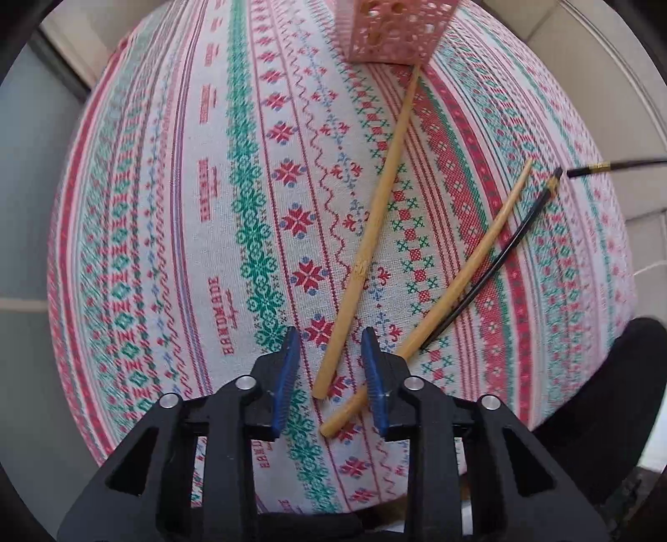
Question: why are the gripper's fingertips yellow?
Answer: The gripper's fingertips are blue, not yellow.

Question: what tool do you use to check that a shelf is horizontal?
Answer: a spirit level

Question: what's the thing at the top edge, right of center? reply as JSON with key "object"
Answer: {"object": "pink perforated basket"}

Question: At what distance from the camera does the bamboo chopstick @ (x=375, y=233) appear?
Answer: 0.129 meters

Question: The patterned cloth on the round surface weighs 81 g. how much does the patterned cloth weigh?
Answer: The patterned cloth weighs 81 g.

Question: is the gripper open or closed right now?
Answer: open

